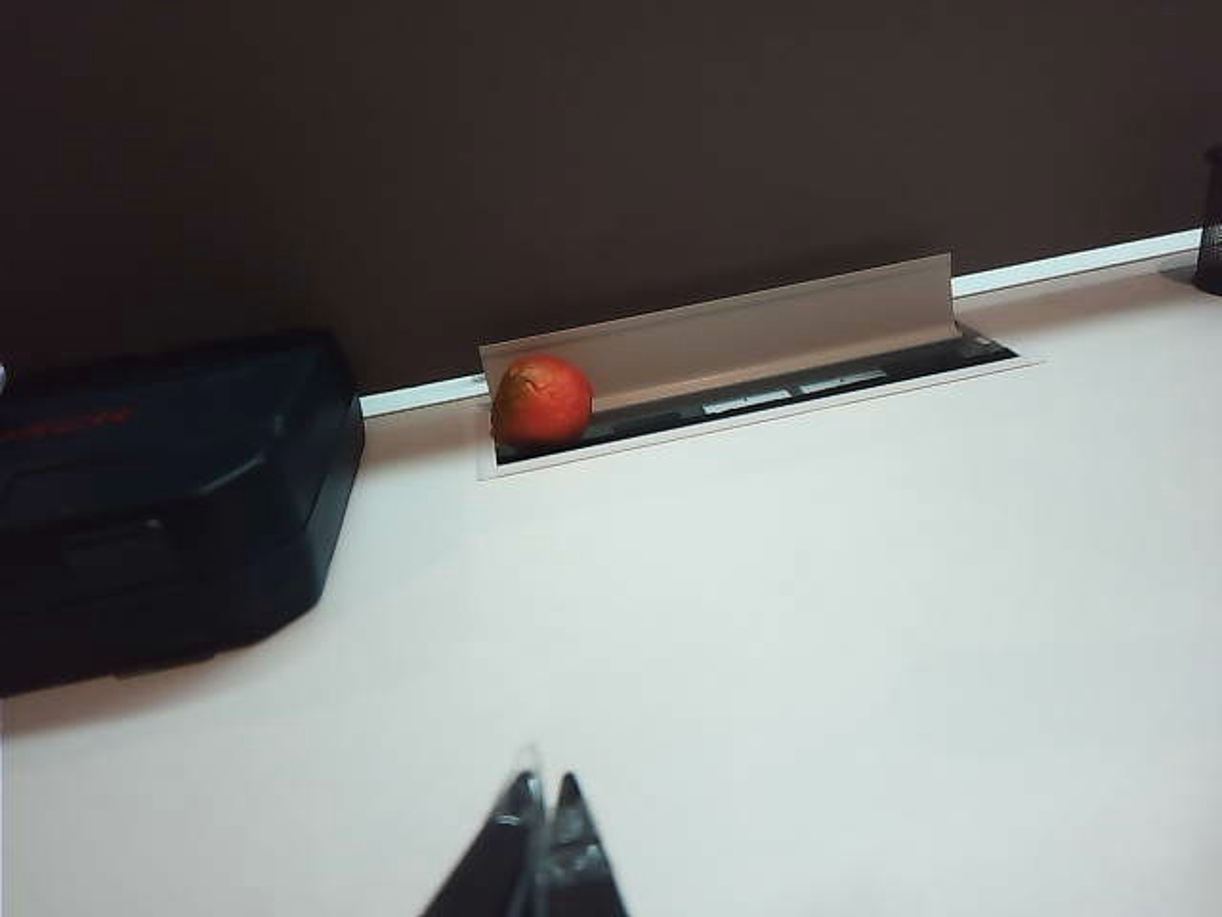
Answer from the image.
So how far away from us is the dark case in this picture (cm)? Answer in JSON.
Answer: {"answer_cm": 39.6}
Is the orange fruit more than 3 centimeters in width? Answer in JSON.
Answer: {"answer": true}
